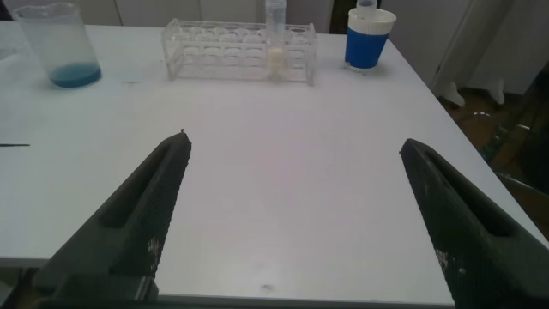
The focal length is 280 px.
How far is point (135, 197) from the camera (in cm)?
8.7
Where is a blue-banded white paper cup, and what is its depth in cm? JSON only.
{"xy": [369, 31], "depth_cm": 44.7}
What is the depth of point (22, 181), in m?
0.29
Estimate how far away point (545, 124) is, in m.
1.26
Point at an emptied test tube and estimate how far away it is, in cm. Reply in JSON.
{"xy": [275, 55], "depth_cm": 43.6}
